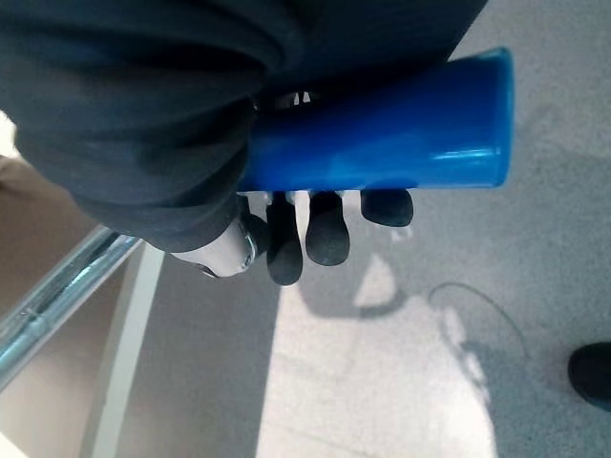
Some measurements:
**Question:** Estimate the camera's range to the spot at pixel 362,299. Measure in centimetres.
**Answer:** 46.1 centimetres

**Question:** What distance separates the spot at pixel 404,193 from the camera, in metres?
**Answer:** 0.128 metres

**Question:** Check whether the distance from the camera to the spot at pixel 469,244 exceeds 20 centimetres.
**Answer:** yes

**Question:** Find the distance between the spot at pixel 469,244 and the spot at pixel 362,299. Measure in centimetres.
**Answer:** 16.4 centimetres

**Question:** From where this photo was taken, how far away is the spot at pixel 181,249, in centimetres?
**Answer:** 9.6 centimetres

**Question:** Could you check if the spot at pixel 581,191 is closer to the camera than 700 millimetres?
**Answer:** yes

